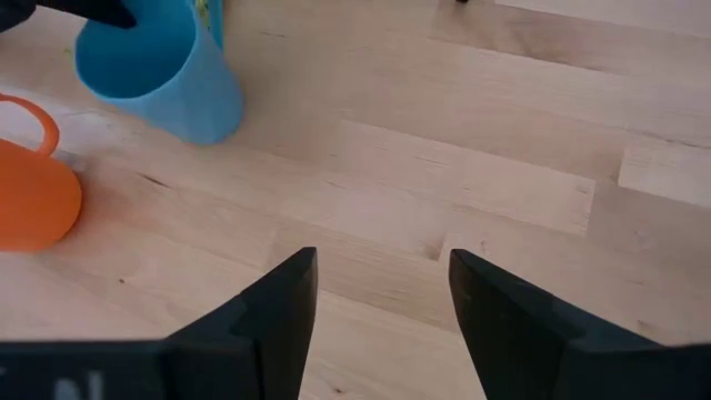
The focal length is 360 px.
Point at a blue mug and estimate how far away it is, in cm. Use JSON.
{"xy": [151, 67], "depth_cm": 29.4}
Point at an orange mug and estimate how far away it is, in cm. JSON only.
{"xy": [40, 189], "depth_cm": 27.9}
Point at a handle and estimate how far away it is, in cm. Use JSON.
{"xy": [50, 140], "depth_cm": 31.0}
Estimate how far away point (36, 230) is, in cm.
28.6
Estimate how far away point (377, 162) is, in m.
0.306
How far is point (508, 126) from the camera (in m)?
0.299
